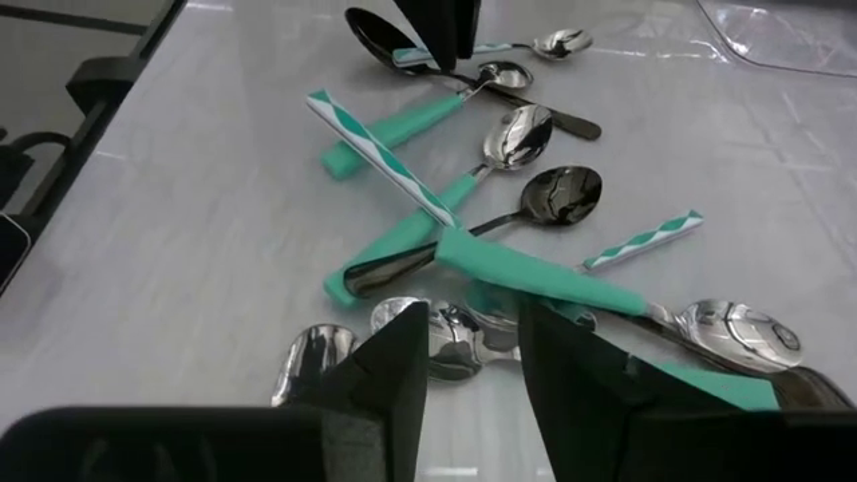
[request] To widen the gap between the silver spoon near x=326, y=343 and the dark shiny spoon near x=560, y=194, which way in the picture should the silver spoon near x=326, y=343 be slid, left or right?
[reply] left
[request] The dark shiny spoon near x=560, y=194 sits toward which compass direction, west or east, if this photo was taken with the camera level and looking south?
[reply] west
